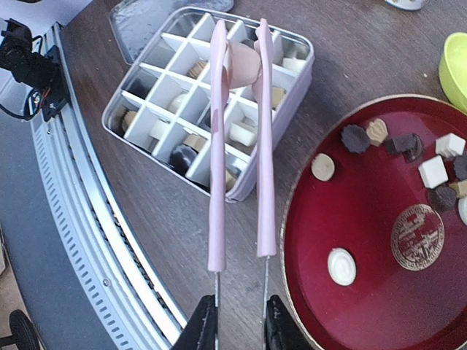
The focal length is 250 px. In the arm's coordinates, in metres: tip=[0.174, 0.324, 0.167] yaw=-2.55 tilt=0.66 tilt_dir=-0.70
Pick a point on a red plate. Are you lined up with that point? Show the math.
Red plate: at (398, 308)
Spot straight below the gripper: (272, 257)
Offset right in the picture ≈ 0.139 m
Offset up in the picture ≈ -0.068 m
Picture right, in the arm's axes = (cos(yaw), sin(yaw)) = (cos(-2.55), sin(-2.55)) = (-0.830, -0.558)
Picture up, in the arm's axes = (-sin(yaw), cos(yaw)) = (0.558, -0.830)
Move = offset right * picture right + offset up * picture up = 0.139 * (-0.830, -0.558) + (-0.068) * (0.558, -0.830) = (-0.153, -0.021) m
Goal = tip + move = (0.174, 0.324) + (-0.153, -0.021) = (0.021, 0.303) m
Distance to move = sqrt((-0.153)^2 + (-0.021)^2) = 0.154 m
Lined up (within 0.02 m)? 0.154 >= 0.02, so no
